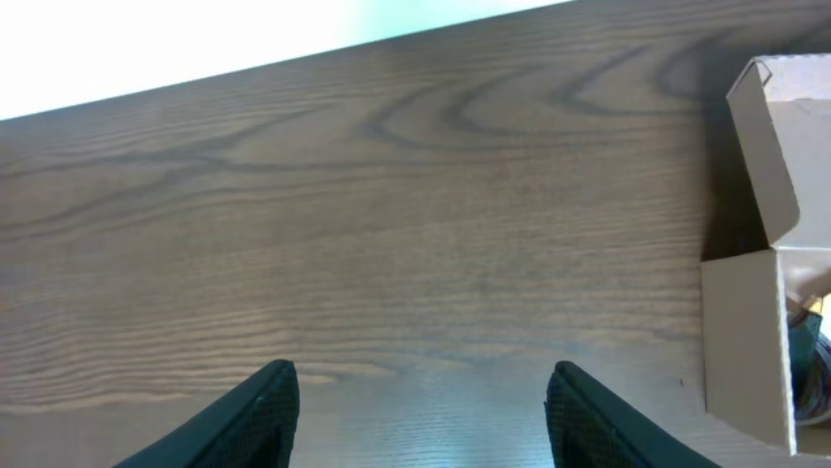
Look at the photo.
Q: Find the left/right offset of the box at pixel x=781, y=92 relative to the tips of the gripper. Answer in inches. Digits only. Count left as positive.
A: -11.1
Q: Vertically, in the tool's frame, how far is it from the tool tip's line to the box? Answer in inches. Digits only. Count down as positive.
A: -1.1
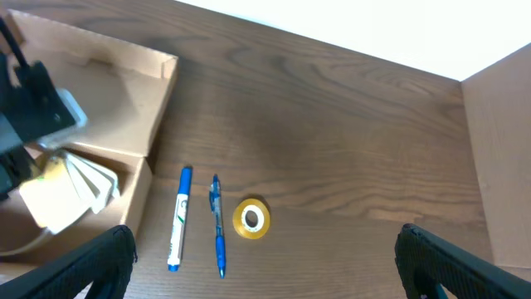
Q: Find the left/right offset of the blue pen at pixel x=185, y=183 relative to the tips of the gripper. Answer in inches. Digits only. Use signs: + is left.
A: 4.5
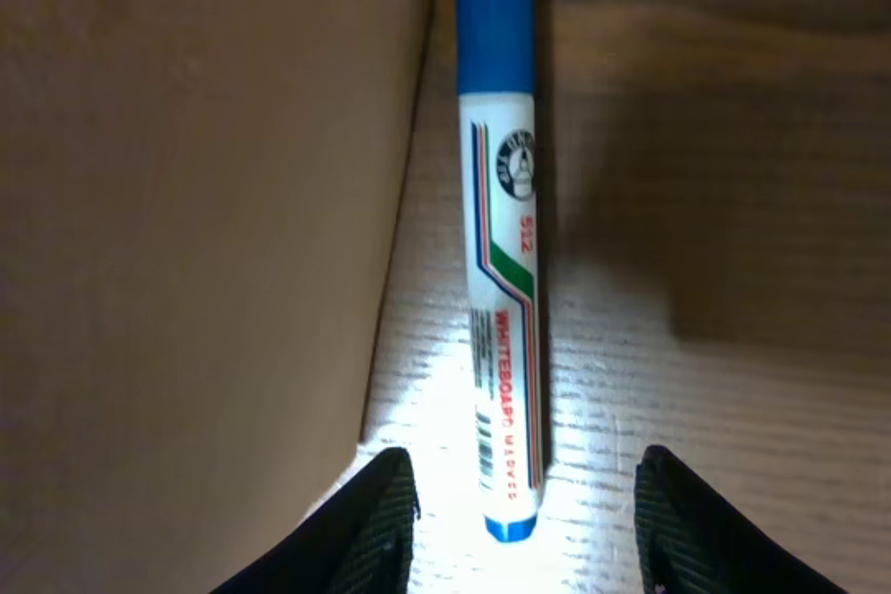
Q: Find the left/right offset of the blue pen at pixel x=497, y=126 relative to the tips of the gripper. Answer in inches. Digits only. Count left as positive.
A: 0.2
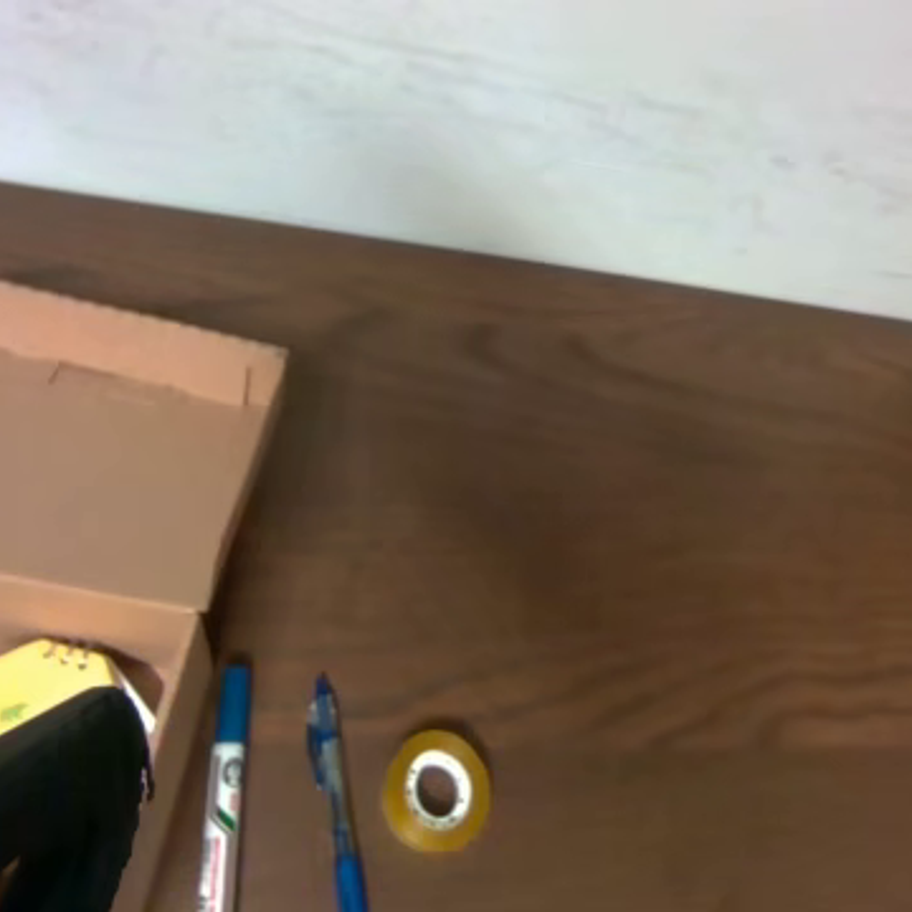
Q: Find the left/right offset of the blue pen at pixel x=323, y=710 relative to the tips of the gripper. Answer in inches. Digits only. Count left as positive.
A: 4.5
